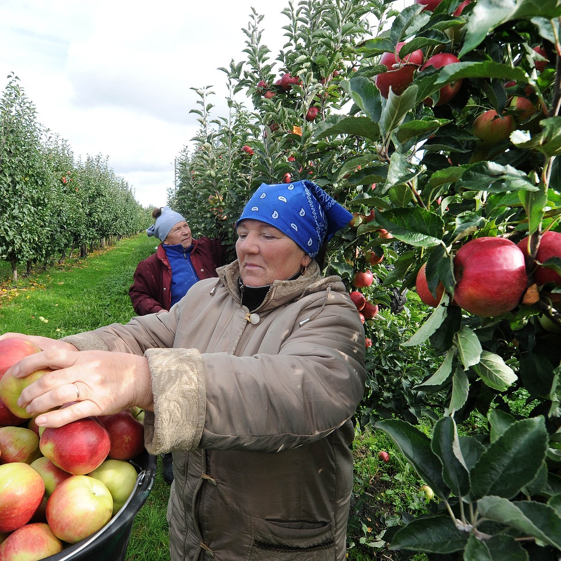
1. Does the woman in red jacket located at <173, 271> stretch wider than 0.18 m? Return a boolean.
true
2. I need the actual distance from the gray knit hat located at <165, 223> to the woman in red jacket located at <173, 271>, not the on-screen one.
About 0.27 m.
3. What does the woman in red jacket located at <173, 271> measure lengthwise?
That's around 1.39 m.
